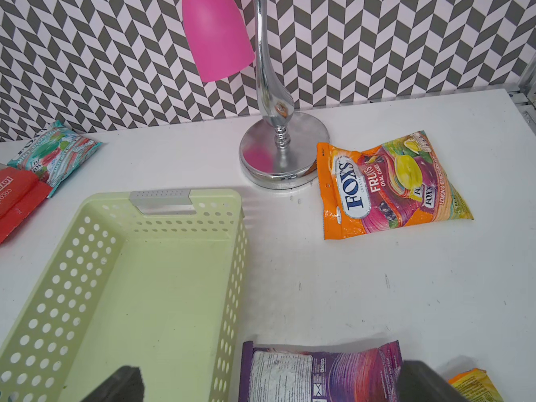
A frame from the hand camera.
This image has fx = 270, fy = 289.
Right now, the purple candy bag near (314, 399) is 19 cm from the gripper tips.
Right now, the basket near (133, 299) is 30 cm from the gripper tips.
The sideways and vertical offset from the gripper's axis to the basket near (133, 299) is 16 cm to the left and 15 cm down.
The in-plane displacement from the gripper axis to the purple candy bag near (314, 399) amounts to 5 cm to the right and 16 cm down.
